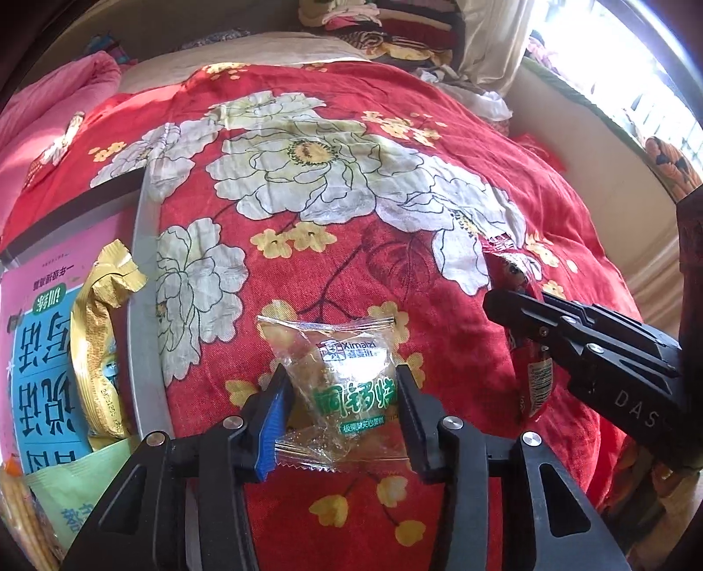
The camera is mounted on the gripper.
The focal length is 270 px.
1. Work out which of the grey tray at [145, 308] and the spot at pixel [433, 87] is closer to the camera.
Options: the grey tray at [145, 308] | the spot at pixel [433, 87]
the grey tray at [145, 308]
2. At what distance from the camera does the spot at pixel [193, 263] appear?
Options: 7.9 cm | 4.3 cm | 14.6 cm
14.6 cm
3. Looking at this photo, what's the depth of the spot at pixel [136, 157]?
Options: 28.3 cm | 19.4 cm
19.4 cm
